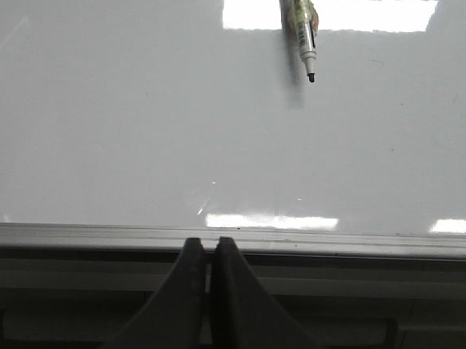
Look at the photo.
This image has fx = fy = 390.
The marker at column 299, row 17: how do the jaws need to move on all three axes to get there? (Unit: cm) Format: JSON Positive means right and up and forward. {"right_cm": 8.4, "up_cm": 6.2, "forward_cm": 27.7}
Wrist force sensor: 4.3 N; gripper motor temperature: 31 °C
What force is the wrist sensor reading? The wrist force sensor reads 4.3 N.
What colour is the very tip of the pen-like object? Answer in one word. Black
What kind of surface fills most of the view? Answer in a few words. A smooth, shiny whitish-grey surface
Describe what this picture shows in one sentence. A pen-like object with a dark tip is partly in view at the top of a shiny pale surface, with a dark, blurry gripper part at the bottom edge.
